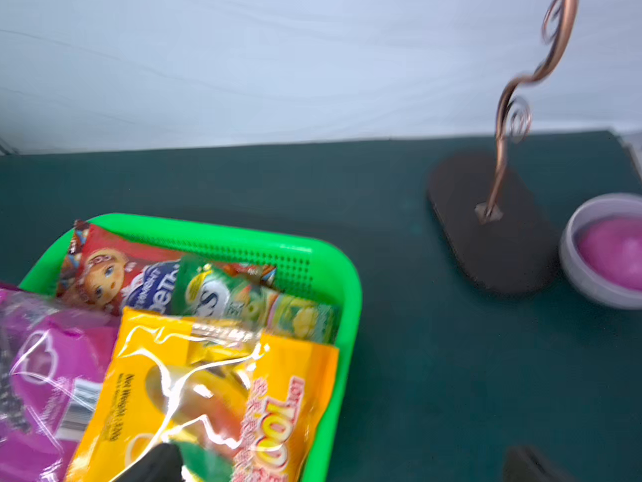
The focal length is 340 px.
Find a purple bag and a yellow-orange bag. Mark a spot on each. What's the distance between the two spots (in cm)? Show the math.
Purple bag: at (2, 387), depth ≈ 28.2 cm
Yellow-orange bag: at (222, 389), depth ≈ 25.2 cm
Offset in the image plane ≈ 19.5 cm
Depth offset = 28.2 - 25.2 = 3.0 cm
Distance = √(offset in the image plane² + depth offset²) = √(19.5² + 3.0²) = 19.7 cm
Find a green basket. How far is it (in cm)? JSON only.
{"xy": [314, 269], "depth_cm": 35.9}
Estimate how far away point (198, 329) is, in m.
0.261
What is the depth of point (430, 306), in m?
0.410
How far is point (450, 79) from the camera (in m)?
0.479
